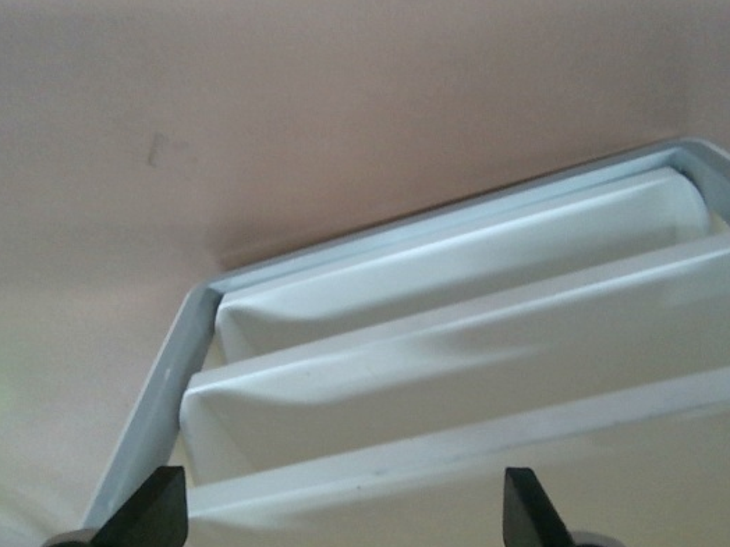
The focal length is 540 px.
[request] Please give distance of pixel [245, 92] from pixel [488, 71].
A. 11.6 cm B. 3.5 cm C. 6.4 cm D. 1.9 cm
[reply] A.
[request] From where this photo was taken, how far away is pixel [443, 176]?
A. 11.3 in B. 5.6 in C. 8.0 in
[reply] A.
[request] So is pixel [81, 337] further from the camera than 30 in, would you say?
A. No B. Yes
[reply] A.
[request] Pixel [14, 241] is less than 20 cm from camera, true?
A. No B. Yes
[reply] A.
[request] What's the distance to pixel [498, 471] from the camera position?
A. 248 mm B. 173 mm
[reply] B.
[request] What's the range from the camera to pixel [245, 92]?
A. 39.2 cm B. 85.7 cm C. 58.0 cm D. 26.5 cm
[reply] D.
